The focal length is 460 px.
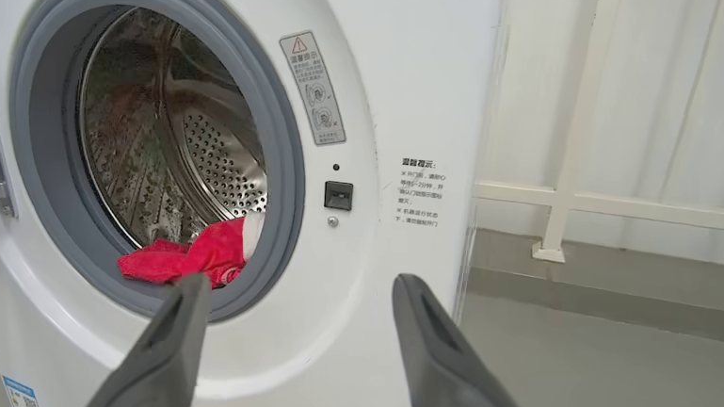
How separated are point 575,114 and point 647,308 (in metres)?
0.461

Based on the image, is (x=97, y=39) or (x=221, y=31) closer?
(x=221, y=31)

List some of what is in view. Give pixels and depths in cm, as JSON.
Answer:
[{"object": "pale railing", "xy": [595, 64], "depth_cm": 110.8}]

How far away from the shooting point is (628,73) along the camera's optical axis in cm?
123.5

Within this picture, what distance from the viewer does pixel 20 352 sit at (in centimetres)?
53.3

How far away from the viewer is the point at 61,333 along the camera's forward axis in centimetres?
49.2

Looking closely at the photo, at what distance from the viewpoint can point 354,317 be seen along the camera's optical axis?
0.372 metres

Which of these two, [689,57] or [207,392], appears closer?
[207,392]

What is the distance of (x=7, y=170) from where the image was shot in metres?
0.462

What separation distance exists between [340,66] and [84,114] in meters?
0.361

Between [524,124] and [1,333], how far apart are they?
1.225 metres

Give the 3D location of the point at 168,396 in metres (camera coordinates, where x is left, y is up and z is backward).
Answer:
(0.033, -0.033, -0.072)

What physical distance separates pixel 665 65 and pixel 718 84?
0.117 metres

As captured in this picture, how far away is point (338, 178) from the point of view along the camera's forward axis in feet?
1.189

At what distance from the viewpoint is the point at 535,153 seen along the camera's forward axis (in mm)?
1297

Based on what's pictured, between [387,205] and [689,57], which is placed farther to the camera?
[689,57]

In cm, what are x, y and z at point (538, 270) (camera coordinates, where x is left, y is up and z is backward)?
(-42.6, -16.8, -120.4)

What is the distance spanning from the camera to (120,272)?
1.601 feet
